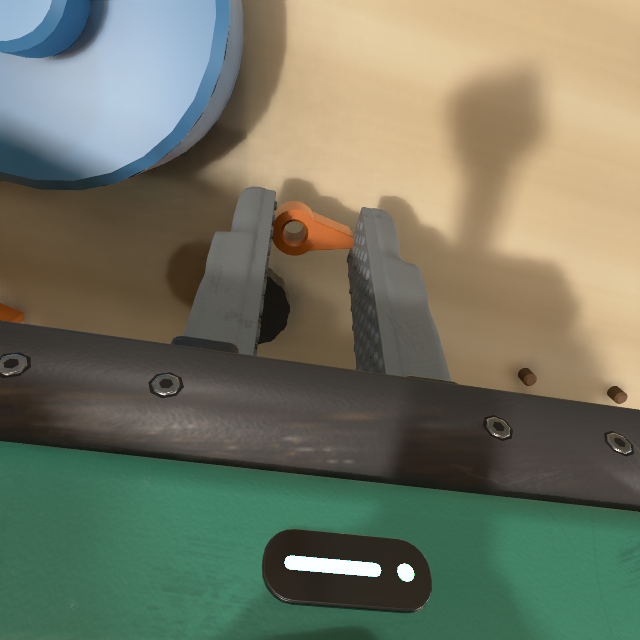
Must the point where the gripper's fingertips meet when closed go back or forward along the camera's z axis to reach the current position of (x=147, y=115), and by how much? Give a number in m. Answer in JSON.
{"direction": "back", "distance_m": 0.029}

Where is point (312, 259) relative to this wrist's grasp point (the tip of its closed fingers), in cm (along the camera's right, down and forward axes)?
(-0.1, 0.6, 3.8)

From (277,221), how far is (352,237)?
24 mm

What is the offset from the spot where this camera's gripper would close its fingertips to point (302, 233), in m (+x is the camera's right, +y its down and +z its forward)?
(-0.004, 0.002, 0.004)

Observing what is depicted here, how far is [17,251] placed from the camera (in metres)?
0.192

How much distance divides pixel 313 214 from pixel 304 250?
1.4 cm

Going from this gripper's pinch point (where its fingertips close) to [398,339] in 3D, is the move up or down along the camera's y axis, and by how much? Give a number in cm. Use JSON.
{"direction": "down", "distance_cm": 3.4}

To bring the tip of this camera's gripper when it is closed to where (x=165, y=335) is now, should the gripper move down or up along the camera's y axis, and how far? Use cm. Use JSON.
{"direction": "down", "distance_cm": 3.7}

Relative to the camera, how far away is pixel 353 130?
18.3 cm

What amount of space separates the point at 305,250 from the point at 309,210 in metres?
0.015

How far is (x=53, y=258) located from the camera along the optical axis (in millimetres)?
194

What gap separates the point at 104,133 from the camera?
0.441 feet

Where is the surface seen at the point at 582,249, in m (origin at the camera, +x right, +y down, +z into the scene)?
(0.107, -0.029, 0.206)

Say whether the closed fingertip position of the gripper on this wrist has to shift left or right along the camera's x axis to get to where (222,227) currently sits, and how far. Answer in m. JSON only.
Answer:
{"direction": "left", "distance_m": 0.035}

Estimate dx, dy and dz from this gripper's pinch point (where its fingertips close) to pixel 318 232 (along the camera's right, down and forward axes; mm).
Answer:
(2, 3, -5)

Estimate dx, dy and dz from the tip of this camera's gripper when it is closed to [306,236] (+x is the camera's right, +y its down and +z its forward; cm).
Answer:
(-0.2, 0.4, -0.4)

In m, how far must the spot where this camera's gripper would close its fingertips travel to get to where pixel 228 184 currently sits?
0.046

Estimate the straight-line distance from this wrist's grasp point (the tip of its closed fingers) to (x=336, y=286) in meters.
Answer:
0.047

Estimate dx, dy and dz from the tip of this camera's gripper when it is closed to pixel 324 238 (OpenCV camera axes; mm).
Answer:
(3, 5, -4)

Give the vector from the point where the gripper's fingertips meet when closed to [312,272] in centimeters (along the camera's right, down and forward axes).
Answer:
(-0.1, 1.1, 4.0)
